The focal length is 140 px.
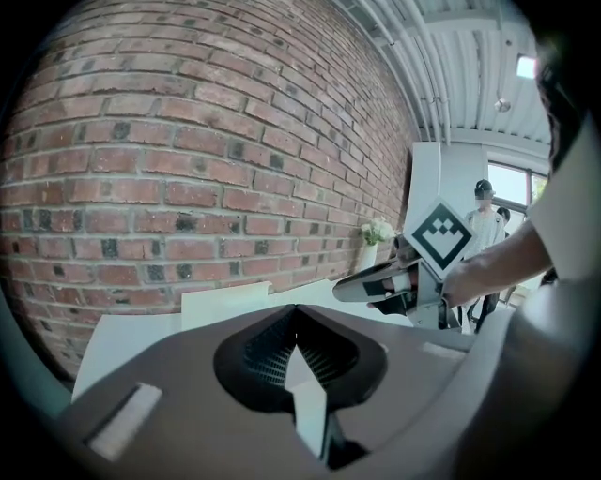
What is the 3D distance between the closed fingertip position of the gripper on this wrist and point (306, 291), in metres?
0.425

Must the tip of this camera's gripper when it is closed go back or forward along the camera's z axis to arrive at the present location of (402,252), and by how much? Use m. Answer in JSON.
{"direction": "forward", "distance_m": 0.049}

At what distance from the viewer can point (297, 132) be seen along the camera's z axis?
36.1 cm

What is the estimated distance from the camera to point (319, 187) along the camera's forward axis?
1.541 ft

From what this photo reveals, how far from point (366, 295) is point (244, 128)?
0.413 m

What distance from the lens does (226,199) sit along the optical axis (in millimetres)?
300

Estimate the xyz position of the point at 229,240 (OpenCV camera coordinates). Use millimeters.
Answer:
(-169, 6, 328)

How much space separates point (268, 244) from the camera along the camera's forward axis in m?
0.400

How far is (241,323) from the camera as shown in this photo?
7.3 cm

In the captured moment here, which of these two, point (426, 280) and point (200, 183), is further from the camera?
point (200, 183)

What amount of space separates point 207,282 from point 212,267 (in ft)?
0.144

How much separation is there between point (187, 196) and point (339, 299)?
0.345 metres

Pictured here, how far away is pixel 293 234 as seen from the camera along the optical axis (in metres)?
0.448

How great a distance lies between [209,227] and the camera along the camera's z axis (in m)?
0.291

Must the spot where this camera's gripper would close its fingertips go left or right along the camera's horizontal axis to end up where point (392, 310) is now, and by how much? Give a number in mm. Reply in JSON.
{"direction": "right", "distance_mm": 136}

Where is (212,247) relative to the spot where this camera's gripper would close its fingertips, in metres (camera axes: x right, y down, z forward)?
(-0.211, -0.029, 0.196)

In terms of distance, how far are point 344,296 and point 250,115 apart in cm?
43.0

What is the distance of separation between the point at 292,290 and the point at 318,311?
0.431 m

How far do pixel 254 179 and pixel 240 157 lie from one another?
0.062 meters

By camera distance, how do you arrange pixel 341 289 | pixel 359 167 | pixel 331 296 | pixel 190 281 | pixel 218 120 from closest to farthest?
pixel 341 289 < pixel 218 120 < pixel 190 281 < pixel 331 296 < pixel 359 167

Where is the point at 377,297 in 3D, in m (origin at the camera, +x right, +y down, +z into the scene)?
(0.099, 0.076, 0.157)

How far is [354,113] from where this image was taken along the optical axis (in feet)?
1.610

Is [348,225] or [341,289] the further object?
[348,225]

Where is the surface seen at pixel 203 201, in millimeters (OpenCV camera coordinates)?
(-206, -80, 268)

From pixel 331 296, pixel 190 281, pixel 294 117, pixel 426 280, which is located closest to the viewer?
pixel 426 280

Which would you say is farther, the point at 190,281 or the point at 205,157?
the point at 190,281

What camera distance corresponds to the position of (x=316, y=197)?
1.546ft
